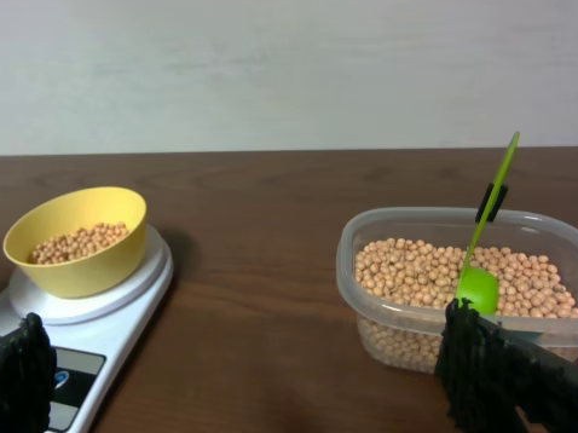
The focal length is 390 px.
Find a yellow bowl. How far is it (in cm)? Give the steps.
Pixel: (79, 277)
Edge pixels: (4, 242), (145, 242)
Size in pixels = 145 − 4 = 141 px
Real size ≈ 11.5 cm
Distance = focal length × real size ÷ size in pixels = 390 × 11.5 ÷ 141 = 31.8 cm
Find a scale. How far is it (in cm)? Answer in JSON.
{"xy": [92, 324], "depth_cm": 31.1}
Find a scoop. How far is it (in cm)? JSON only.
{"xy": [479, 287], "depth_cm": 24.4}
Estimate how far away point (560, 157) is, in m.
0.481
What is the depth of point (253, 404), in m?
0.262
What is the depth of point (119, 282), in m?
0.329
